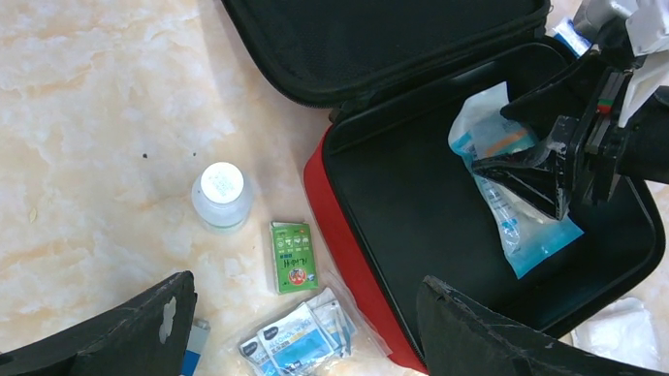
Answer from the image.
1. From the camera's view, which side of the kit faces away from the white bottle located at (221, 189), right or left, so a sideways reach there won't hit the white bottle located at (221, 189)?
right
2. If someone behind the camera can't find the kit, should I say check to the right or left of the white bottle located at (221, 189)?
right
